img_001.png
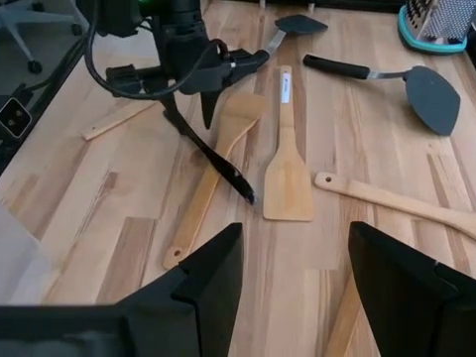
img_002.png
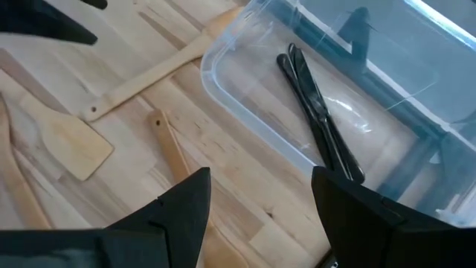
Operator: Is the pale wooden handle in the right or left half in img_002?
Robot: left
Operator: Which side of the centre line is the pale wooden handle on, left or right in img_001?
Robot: right
